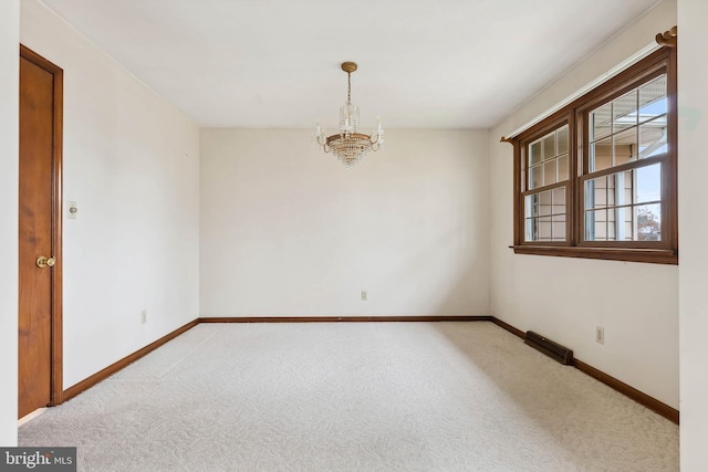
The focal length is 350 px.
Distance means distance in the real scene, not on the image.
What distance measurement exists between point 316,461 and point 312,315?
289 cm

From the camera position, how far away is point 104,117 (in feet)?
8.79

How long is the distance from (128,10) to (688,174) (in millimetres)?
2958

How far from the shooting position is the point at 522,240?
12.8ft

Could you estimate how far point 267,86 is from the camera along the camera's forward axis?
325 centimetres

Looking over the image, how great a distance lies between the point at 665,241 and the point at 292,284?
12.1 feet

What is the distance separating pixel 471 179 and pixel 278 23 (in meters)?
3.15

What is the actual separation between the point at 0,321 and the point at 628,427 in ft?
9.51

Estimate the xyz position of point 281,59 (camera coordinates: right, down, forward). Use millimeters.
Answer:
(-575, -1404, 2740)

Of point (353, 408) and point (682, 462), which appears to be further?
point (353, 408)

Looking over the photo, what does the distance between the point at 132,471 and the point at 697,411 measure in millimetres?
2231

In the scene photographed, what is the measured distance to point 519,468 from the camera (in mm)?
1608

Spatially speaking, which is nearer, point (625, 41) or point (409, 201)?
point (625, 41)

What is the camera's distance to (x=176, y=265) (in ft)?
12.8

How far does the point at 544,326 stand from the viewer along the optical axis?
3.37m

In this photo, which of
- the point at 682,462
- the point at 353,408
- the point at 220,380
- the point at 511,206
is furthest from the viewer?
the point at 511,206

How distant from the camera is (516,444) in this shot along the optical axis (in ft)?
5.85

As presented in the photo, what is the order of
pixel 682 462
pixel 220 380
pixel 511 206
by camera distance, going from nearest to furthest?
pixel 682 462
pixel 220 380
pixel 511 206

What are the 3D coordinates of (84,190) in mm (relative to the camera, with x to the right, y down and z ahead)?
(-1921, -323, 2463)

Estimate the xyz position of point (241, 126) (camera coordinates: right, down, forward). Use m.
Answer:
(-1.46, -1.42, 4.48)

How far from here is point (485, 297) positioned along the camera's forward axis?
4586mm

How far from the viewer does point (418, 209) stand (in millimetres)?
4562

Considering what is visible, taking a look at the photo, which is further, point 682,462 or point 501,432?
point 501,432
